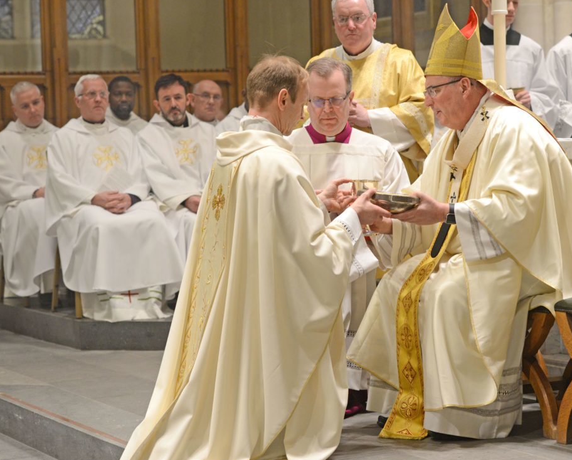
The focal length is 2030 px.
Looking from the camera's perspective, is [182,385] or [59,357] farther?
[59,357]

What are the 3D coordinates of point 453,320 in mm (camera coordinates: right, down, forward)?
(604, 328, 7314)

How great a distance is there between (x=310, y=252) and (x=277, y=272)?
0.45 ft

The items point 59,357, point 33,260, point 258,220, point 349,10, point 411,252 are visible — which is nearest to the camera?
point 258,220

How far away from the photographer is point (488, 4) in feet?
39.6

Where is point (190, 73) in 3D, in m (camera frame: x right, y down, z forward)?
(-0.79, -1.30, 16.86)

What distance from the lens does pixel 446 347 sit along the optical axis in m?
7.29

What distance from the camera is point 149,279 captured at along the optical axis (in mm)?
13107

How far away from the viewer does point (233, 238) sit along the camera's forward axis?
273 inches

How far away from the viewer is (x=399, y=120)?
10.2 m

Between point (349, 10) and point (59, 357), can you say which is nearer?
point (349, 10)

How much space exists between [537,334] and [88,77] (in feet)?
24.5

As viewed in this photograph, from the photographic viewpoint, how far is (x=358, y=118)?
996 cm

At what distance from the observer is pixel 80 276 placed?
13109 mm

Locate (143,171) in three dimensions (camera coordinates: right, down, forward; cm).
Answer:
(-101, -42, 1445)

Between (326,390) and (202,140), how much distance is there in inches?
330

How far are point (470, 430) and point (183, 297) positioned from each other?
1.14 meters

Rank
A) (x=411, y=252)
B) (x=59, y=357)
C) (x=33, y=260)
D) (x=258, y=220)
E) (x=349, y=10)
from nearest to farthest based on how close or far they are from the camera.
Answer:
(x=258, y=220)
(x=411, y=252)
(x=349, y=10)
(x=59, y=357)
(x=33, y=260)

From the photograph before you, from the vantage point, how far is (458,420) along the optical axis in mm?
7338

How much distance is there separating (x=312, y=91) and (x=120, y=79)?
23.3ft

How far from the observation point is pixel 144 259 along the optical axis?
13.2 metres

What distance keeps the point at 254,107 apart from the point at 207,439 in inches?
46.0

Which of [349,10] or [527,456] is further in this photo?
[349,10]
